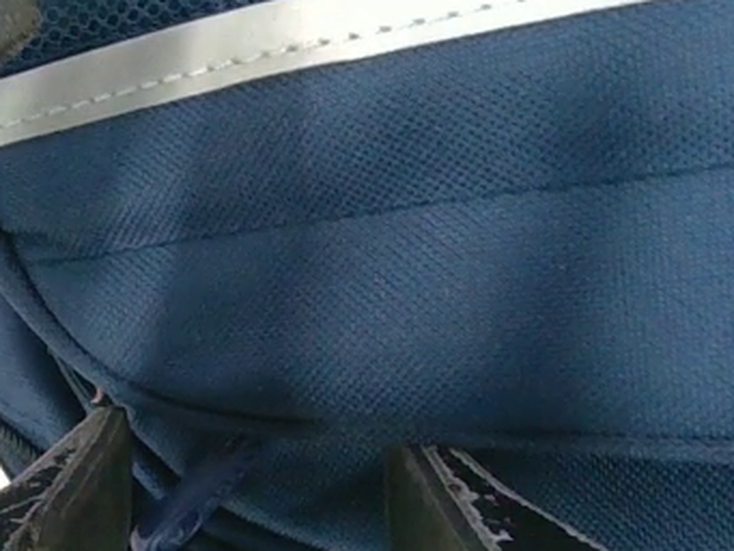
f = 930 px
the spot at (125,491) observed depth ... 0.133 meters
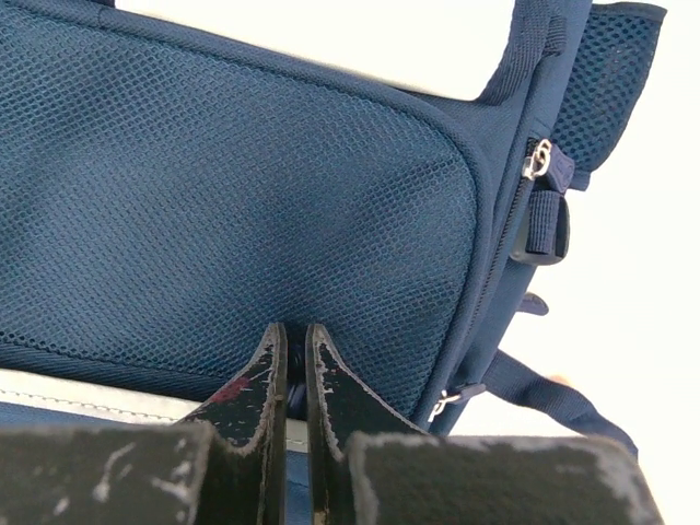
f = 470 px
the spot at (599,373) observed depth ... 0.285 meters
